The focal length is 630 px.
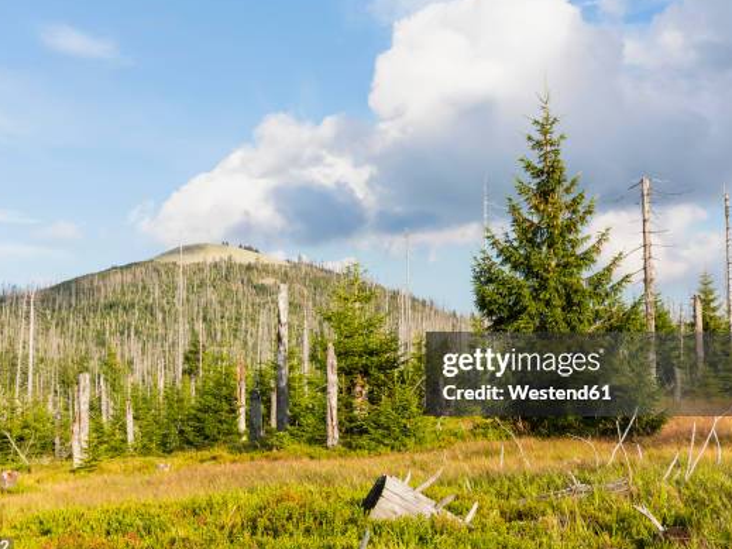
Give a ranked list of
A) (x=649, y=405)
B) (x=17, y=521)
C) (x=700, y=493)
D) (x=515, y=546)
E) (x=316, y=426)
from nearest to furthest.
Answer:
(x=515, y=546)
(x=700, y=493)
(x=17, y=521)
(x=649, y=405)
(x=316, y=426)

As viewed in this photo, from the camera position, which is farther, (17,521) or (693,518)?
(17,521)

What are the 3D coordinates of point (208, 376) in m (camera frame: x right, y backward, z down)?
(-9.59, -38.18, 6.17)

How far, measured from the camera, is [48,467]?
1259 inches

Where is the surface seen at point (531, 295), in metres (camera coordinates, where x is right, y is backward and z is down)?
(4.70, -18.21, 0.61)

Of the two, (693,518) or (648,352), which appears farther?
(648,352)

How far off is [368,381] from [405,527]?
1746cm

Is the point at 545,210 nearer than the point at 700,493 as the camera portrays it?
No

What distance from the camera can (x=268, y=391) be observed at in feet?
133

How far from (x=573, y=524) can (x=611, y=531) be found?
1.37 feet

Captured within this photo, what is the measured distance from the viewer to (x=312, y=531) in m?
8.11

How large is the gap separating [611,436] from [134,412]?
44.6 m

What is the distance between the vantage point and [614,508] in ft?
25.9

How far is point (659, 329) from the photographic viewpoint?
38.1 metres

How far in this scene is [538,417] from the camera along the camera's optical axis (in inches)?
725

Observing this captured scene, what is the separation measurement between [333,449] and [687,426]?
11.9 meters

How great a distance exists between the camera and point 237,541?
25.8 ft

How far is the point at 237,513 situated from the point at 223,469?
1032 centimetres

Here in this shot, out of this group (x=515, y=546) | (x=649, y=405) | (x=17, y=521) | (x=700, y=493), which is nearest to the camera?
(x=515, y=546)

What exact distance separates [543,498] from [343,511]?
9.17ft

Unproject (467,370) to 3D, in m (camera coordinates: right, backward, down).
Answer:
(2.90, -18.21, 2.75)

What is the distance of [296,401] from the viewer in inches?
1277

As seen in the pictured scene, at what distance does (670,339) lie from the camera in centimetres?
2863
